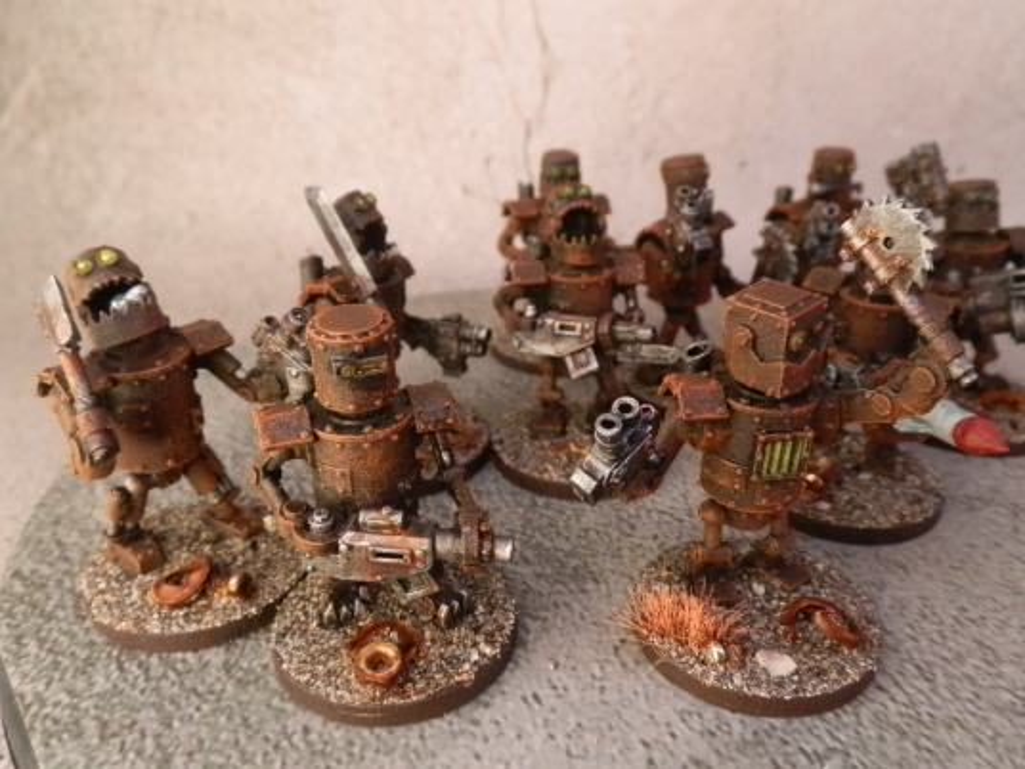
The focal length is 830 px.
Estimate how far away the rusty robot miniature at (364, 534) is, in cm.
9.6
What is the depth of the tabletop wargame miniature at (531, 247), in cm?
17.8
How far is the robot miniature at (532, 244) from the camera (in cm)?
17.8
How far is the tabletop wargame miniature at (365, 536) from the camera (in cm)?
9.6
